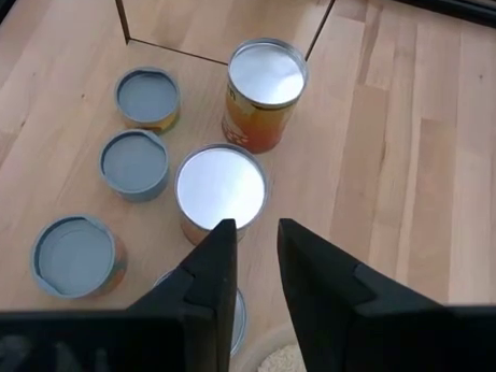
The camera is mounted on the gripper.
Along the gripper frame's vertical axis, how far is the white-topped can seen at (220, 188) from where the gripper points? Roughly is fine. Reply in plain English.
It's 4 cm down.
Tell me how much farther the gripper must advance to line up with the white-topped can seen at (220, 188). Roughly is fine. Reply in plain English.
Approximately 14 cm.
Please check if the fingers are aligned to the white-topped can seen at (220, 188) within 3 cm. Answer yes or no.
No.
